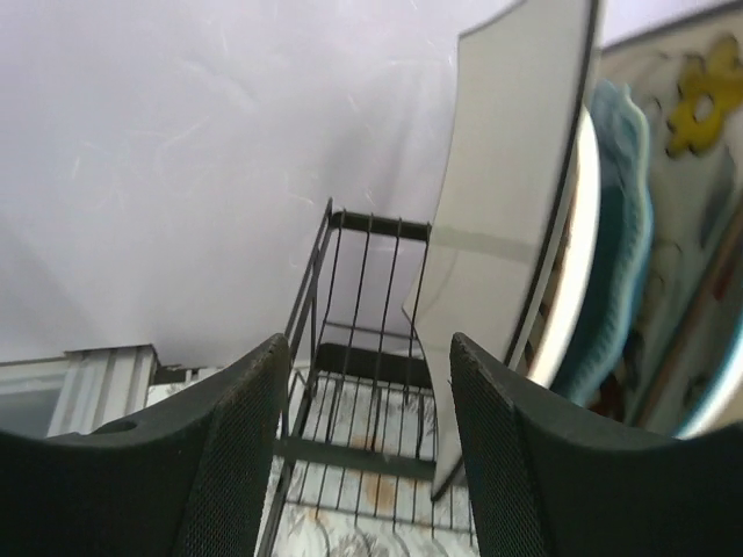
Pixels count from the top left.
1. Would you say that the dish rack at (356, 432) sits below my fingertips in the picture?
yes
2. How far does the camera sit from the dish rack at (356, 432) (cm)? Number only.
49.6
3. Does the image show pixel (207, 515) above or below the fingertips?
below
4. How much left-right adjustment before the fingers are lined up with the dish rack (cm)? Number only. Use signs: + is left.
1.5
